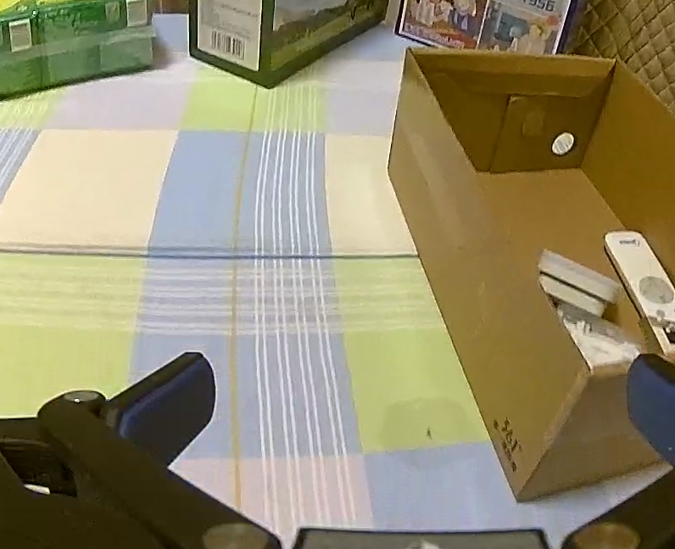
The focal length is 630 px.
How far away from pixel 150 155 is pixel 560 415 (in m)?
0.435

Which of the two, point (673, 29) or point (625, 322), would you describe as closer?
point (625, 322)

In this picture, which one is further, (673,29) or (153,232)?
(673,29)

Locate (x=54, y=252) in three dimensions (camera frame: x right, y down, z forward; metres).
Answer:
(-0.226, -0.013, 0.471)

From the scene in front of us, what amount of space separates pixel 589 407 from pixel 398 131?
1.050 feet

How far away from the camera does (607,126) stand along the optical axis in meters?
0.558

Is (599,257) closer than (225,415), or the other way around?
(225,415)

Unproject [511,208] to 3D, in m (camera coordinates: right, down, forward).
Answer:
(0.158, -0.059, 0.559)

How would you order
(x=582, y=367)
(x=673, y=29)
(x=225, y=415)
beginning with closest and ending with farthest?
(x=582, y=367) < (x=225, y=415) < (x=673, y=29)

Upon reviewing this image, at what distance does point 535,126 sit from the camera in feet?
1.843

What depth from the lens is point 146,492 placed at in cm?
7.3

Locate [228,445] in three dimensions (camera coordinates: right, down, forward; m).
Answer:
(-0.067, 0.104, 0.372)

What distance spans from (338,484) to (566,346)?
160 mm

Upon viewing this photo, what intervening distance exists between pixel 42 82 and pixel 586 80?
1.841 ft

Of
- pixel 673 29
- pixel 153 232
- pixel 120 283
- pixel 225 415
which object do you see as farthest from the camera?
pixel 673 29

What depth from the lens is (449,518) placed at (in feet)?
1.135

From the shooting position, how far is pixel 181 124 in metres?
0.610

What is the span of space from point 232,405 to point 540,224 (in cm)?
31.8

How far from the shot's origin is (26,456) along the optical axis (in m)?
0.090

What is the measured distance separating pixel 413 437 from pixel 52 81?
1.730 ft

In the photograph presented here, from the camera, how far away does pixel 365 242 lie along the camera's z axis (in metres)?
0.514

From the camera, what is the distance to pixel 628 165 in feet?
1.746

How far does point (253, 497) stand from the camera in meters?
0.349
